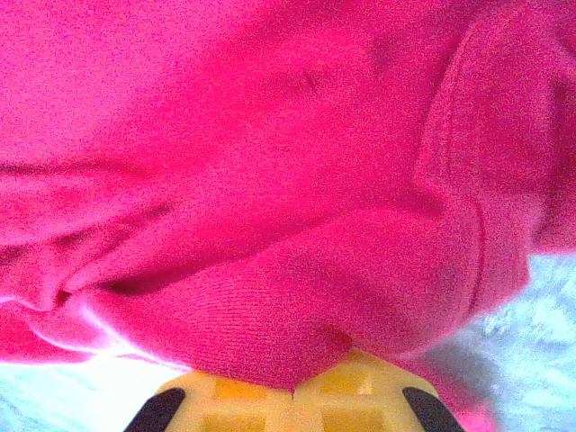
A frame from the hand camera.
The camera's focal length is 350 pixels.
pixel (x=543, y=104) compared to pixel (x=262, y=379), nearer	pixel (x=262, y=379)
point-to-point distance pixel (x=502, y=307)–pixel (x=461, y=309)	1 inch
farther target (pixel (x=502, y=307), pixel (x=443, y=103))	pixel (x=502, y=307)
